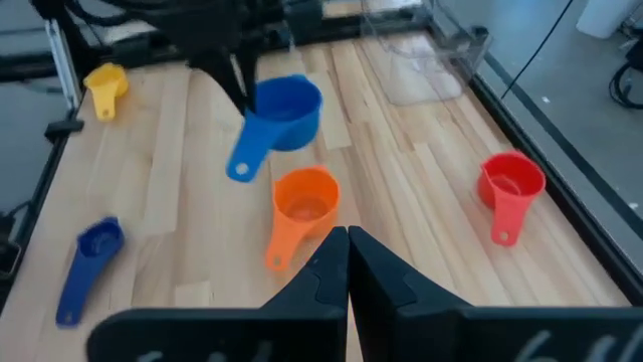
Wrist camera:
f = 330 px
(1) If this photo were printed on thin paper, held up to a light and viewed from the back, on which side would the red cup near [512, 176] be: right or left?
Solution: Left
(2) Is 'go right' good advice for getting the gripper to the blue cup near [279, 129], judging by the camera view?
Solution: No
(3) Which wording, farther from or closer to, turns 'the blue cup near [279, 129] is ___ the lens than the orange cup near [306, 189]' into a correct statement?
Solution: Closer to
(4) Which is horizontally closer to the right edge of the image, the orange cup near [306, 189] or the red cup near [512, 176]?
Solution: The red cup
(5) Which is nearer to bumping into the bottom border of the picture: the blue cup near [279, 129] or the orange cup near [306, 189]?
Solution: The orange cup
